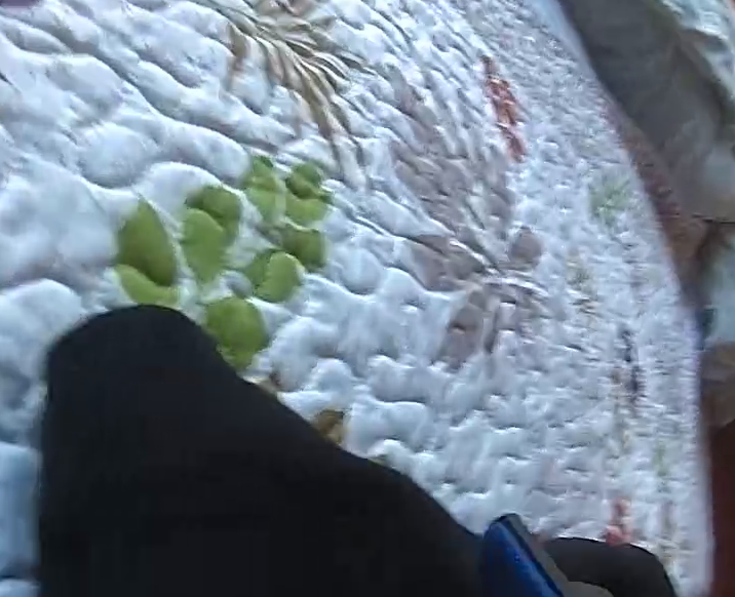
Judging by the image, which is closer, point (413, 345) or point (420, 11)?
point (413, 345)

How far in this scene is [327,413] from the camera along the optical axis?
198 mm

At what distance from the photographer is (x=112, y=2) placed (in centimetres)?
15.9

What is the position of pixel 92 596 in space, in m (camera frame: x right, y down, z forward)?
(-0.050, 0.057, 0.101)

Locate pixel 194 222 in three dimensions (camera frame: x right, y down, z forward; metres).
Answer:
(-0.047, -0.021, 0.168)

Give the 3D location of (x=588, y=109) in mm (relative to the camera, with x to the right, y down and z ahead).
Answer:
(264, -218, 680)

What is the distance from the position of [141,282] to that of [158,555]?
7.1 centimetres

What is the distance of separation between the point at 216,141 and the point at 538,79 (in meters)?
0.46

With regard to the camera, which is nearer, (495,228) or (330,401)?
(330,401)

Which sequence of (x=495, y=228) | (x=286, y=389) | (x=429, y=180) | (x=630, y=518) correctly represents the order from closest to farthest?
1. (x=286, y=389)
2. (x=429, y=180)
3. (x=495, y=228)
4. (x=630, y=518)

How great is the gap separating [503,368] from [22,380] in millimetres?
247

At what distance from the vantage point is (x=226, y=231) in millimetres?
178

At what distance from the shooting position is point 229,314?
0.564 ft

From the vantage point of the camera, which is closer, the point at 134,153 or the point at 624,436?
the point at 134,153

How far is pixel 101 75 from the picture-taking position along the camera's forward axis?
0.492ft

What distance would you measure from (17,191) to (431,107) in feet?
0.77

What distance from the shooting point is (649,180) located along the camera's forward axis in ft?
2.85

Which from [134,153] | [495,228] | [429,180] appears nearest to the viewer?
[134,153]

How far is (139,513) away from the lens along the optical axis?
0.10 metres

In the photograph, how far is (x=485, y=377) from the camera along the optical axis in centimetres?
29.7

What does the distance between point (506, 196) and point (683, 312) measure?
2.203ft

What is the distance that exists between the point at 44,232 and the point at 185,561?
0.08m

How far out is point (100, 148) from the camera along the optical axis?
0.476 feet
